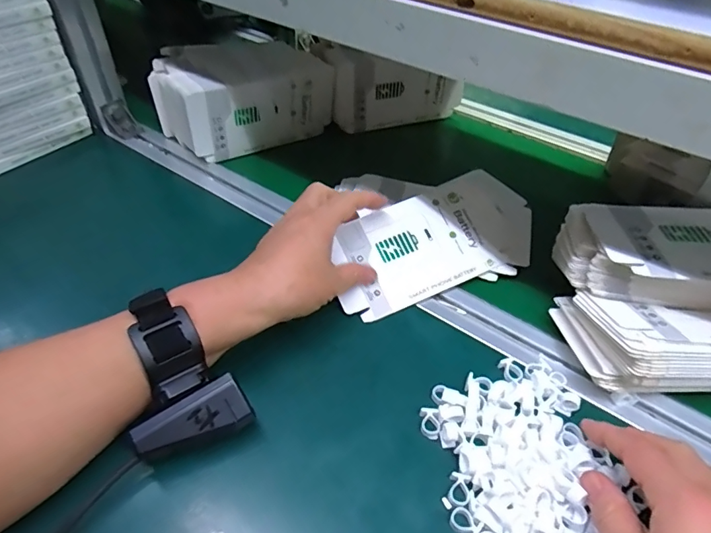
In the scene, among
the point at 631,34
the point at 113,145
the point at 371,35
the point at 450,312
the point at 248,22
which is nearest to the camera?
the point at 631,34

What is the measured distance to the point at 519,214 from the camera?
454 mm

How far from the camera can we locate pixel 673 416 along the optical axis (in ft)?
1.106

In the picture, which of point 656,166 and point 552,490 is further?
point 656,166

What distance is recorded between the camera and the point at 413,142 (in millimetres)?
622

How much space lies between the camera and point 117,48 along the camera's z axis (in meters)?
0.880

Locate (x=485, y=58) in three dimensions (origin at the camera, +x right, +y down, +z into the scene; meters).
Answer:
(0.080, -0.129, 0.288)

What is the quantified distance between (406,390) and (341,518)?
0.099 metres

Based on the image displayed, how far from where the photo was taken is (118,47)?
882 mm

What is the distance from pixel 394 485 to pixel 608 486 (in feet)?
0.401

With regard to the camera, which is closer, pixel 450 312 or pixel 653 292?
pixel 653 292

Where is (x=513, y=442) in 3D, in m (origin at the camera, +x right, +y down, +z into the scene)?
(0.101, 0.112, 0.300)

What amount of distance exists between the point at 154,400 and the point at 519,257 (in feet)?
1.053

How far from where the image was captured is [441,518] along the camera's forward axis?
0.925 feet

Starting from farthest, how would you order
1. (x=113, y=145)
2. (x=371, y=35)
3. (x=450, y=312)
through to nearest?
(x=113, y=145) → (x=450, y=312) → (x=371, y=35)

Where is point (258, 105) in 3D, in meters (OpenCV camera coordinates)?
(-0.108, -0.179, 0.513)

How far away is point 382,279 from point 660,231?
214mm

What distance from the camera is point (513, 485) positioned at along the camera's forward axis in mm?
282

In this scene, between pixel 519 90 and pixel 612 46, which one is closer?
pixel 612 46

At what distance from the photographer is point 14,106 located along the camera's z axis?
48.3 centimetres

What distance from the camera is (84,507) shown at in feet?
0.880

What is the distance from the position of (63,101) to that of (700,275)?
0.626 metres

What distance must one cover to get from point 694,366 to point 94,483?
37.9 cm
